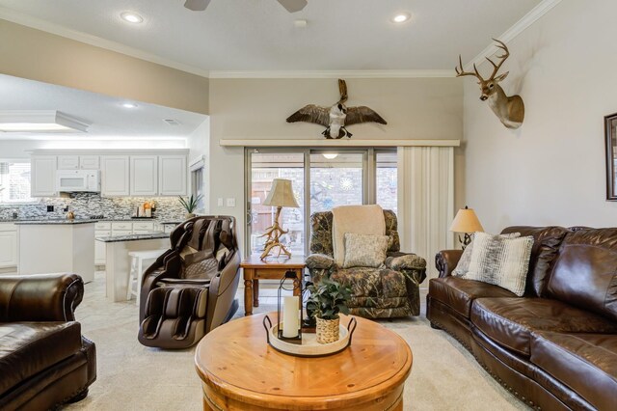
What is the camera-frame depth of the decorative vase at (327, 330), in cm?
156.1
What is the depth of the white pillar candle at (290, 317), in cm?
161.1
